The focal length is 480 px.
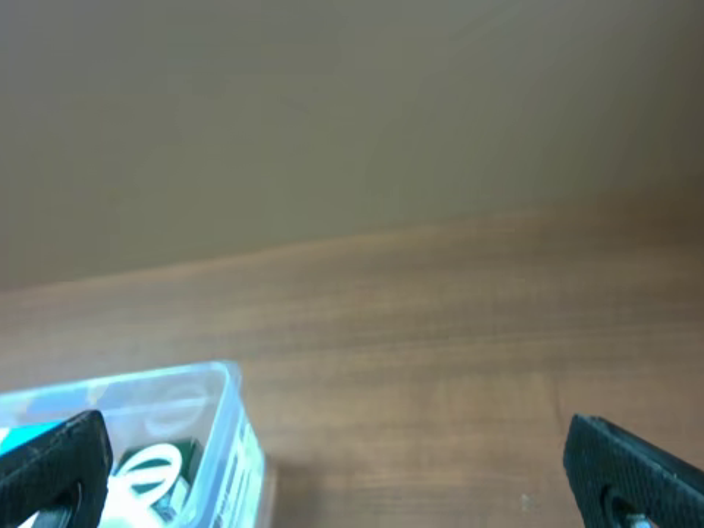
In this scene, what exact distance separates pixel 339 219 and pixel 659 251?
374 mm

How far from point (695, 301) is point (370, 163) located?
370mm

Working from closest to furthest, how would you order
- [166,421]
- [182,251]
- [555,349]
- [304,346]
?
[166,421], [555,349], [304,346], [182,251]

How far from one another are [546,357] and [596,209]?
0.265 m

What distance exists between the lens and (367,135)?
0.576m

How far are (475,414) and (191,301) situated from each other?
40.6 cm

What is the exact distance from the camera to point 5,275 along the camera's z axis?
2.528 feet

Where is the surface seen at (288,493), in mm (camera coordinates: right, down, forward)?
(-49, 175, 362)

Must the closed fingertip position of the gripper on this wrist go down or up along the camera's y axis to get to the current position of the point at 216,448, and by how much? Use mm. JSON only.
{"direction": "down", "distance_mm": 81}

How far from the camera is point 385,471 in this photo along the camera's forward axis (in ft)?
1.178

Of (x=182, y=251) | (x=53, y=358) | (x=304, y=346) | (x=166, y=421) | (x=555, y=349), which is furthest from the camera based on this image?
(x=182, y=251)

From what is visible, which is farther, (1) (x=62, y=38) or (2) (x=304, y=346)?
(1) (x=62, y=38)

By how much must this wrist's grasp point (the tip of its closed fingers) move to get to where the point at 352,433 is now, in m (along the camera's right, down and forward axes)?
(0.001, 0.106, 0.301)

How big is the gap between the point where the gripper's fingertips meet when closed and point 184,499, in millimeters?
320

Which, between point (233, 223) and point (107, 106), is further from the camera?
point (233, 223)

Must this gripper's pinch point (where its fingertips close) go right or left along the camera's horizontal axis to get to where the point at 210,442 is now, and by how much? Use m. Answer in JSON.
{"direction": "left", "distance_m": 0.088}

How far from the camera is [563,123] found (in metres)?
0.544

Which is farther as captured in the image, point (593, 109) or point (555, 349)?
point (593, 109)

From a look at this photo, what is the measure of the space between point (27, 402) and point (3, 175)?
0.425m

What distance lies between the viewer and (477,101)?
540mm

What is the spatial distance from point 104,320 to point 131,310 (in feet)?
0.121

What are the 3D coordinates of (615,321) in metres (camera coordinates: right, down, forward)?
(0.238, 0.052, 0.429)

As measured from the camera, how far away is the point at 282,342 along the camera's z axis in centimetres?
51.6

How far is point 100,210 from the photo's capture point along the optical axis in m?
0.678

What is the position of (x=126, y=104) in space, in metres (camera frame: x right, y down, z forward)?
(-0.278, -0.197, 0.583)

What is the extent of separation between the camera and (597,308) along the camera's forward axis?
449 mm

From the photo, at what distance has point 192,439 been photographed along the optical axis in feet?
1.302
